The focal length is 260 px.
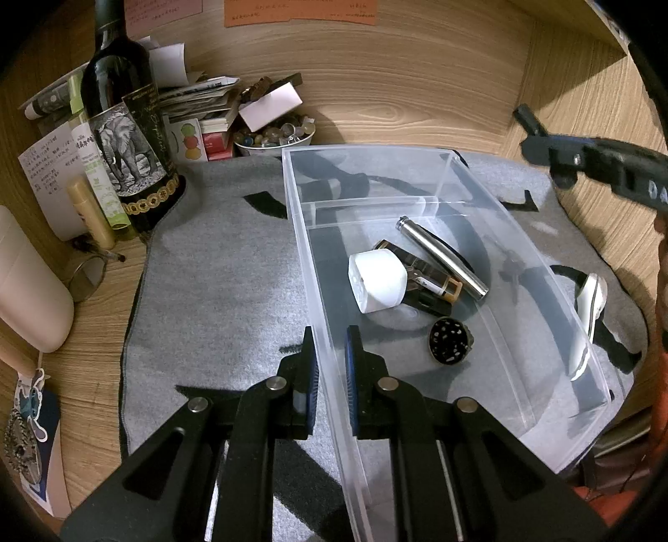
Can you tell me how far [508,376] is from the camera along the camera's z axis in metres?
0.15

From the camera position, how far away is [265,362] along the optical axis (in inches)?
6.25

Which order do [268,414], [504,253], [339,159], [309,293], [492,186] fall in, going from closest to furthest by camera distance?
[268,414] < [309,293] < [504,253] < [339,159] < [492,186]

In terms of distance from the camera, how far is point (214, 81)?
194mm

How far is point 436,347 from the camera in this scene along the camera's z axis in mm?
161

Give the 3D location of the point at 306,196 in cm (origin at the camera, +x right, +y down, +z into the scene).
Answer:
(-2.5, -6.6, 22.3)

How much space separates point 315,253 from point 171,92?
24.2 centimetres

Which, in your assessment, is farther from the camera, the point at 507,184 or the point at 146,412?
the point at 507,184

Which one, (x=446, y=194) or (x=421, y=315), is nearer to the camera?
(x=421, y=315)

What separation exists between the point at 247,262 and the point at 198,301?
5.4 cm

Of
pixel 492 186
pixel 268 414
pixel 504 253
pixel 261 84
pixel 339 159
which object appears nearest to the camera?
pixel 268 414

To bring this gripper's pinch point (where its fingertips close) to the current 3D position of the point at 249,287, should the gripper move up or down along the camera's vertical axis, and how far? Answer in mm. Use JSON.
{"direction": "up", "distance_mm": 21}

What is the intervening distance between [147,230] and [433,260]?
28.0cm

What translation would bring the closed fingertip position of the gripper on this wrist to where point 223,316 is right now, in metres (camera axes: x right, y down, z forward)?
(-0.082, 0.000, 0.047)

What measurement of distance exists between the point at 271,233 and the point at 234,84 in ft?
0.56

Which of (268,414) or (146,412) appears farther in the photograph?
(146,412)

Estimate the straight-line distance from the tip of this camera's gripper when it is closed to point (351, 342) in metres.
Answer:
0.03

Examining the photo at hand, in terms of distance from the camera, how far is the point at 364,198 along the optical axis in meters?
0.24

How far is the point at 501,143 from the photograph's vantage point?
0.42 metres

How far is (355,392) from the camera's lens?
77mm

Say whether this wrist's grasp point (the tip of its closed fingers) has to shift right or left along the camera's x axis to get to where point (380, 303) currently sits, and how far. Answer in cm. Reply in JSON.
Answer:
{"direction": "right", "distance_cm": 3.1}

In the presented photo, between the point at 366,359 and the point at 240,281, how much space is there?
138mm

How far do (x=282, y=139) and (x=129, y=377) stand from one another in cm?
29.0

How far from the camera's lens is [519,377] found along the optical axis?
0.500 ft

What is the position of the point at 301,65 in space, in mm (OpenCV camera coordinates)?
(-46, -288, 275)

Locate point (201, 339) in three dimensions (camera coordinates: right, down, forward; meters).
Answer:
(-0.096, 0.051, 0.164)

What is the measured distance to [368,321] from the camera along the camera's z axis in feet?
0.60
